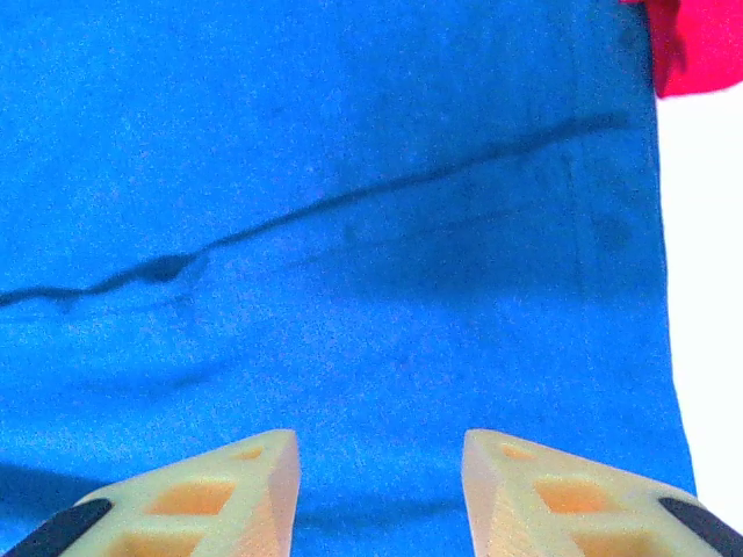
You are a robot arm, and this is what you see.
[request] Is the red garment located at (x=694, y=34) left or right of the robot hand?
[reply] Confirmed: right.
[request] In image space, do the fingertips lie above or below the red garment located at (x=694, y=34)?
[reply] In the image, the fingertips are below the red garment located at (x=694, y=34).
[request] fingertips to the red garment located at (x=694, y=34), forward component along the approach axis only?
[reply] It's 7.9cm.
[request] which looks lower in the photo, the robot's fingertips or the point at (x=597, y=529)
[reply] The point at (x=597, y=529) is lower in the photo.
